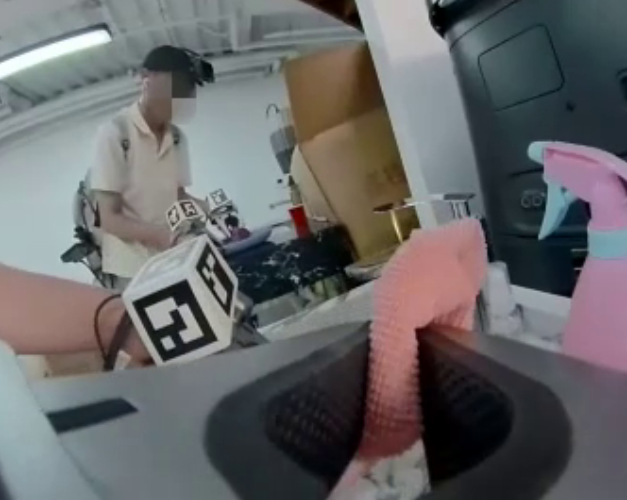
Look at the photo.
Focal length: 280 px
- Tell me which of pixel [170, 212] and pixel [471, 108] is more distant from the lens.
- pixel [170, 212]
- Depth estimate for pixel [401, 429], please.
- 104 mm
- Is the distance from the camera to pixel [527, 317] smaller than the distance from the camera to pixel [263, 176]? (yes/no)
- yes
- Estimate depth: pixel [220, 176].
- 3351 mm
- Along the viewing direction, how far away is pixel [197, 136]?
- 3245 mm
